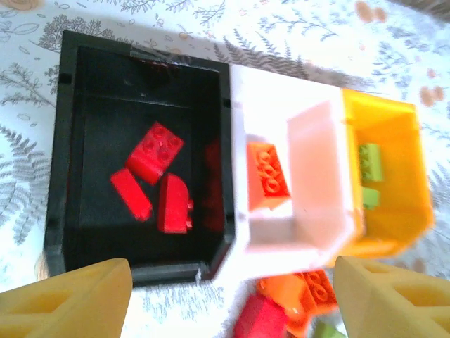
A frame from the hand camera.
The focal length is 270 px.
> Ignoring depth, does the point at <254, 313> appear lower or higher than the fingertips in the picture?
Lower
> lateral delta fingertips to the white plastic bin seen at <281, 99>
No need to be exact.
Right 5 centimeters
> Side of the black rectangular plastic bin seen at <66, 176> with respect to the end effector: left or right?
Left
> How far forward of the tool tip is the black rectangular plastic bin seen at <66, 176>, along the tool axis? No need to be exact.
~8 centimeters
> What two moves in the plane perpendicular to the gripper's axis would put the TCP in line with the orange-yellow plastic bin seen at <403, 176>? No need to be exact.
Right 21 centimeters / down 8 centimeters
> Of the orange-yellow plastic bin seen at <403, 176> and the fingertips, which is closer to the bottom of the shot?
The fingertips
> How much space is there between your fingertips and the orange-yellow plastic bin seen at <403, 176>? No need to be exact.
~31 centimeters
